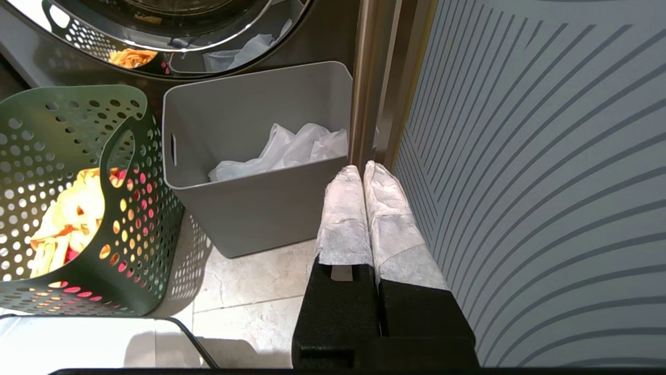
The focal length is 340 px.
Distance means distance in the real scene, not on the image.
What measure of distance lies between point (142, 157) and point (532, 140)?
0.60 metres

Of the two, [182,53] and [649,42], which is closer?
[649,42]

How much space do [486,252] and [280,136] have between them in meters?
0.59

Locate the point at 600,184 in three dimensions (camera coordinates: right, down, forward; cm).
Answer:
(12.1, -0.1, 15.1)

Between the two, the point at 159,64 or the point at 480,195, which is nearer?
the point at 480,195

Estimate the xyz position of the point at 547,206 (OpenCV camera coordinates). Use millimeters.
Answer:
(119, 11, 186)

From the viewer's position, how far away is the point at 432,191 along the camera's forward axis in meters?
0.34

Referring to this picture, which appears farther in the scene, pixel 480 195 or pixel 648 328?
pixel 480 195

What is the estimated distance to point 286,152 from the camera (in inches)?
30.23

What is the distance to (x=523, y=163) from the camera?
0.662 ft

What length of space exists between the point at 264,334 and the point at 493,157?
596 mm

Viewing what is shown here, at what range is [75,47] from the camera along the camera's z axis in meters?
0.59

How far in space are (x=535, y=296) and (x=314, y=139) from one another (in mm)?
617

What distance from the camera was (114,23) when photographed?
1.890 ft

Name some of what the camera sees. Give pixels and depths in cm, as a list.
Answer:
- striped panel (520, 183): 20.7 cm

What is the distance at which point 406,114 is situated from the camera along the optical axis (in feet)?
1.28

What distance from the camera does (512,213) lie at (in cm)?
21.9

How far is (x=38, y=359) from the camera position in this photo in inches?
24.97
